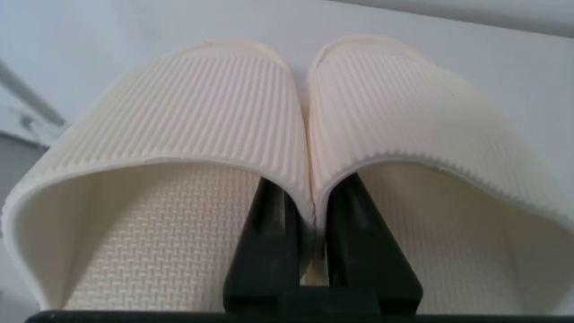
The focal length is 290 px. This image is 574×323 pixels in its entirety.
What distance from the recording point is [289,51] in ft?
0.73

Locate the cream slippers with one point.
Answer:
(224, 117)
